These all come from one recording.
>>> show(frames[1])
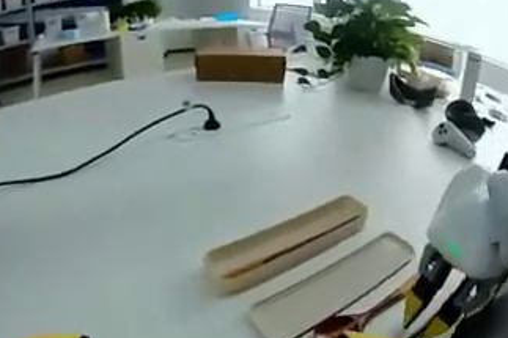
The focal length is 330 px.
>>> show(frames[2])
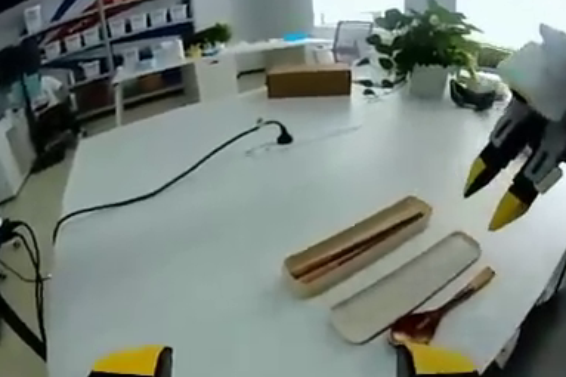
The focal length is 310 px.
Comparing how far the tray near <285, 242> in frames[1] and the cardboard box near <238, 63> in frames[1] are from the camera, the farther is the cardboard box.
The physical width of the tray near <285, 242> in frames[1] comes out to 55 mm.
